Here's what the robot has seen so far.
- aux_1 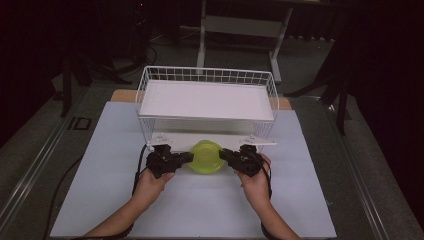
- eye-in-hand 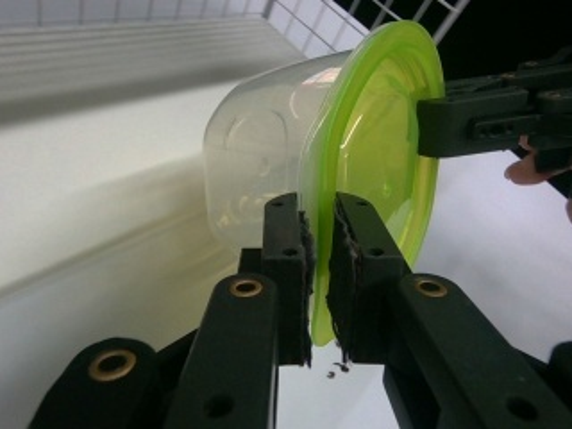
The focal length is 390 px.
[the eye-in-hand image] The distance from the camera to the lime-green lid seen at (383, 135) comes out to 160 mm.
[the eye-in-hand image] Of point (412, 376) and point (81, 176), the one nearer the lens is point (412, 376).
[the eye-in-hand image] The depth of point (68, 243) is 160 mm.
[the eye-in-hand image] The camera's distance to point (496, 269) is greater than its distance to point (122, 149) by 102 mm.
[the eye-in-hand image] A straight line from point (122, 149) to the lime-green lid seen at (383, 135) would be 133 mm long.
